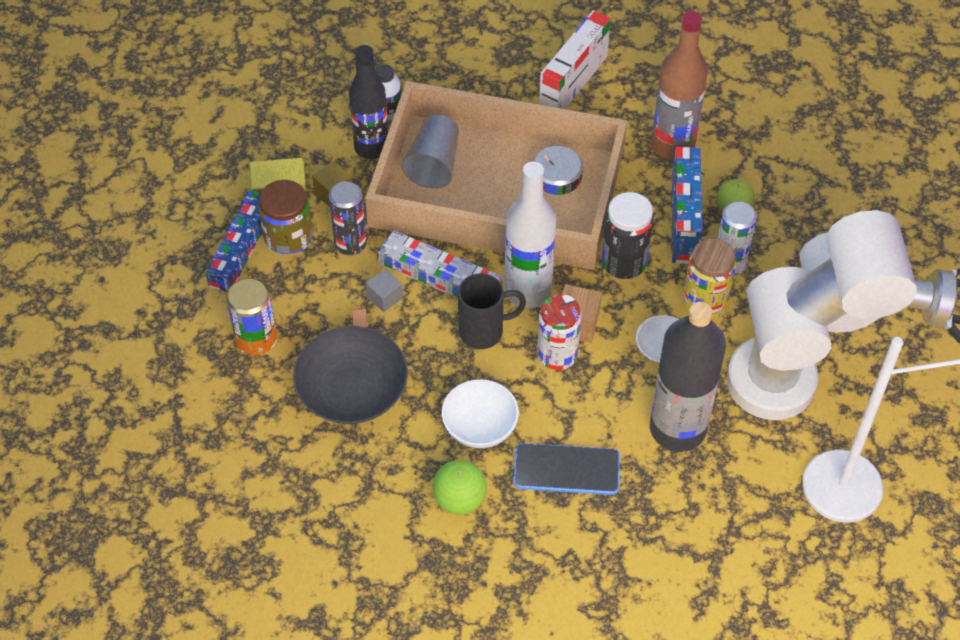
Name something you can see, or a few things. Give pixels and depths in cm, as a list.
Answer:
- mug [484, 310]: 252.3 cm
- jar [710, 276]: 254.4 cm

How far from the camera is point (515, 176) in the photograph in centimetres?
280.3

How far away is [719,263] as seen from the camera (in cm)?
254.4

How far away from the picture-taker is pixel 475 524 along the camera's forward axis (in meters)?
2.441

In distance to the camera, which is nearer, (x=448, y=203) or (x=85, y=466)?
(x=85, y=466)

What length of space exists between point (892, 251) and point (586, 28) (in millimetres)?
803

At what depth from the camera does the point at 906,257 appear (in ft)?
7.565

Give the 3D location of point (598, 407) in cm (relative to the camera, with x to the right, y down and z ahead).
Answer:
(18.1, 13.4, 255.3)

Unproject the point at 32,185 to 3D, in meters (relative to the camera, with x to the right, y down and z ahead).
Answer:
(-0.749, -0.225, 2.794)

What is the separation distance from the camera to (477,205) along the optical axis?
9.082ft

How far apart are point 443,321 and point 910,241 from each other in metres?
0.779

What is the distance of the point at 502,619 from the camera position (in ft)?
7.733

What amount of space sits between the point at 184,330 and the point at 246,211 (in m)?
0.228

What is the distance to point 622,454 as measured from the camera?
2.507 meters

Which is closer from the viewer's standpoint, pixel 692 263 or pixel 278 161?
pixel 692 263

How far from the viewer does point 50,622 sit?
7.719 ft

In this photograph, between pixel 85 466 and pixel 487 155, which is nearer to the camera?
pixel 85 466

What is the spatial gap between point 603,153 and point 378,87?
40.6cm
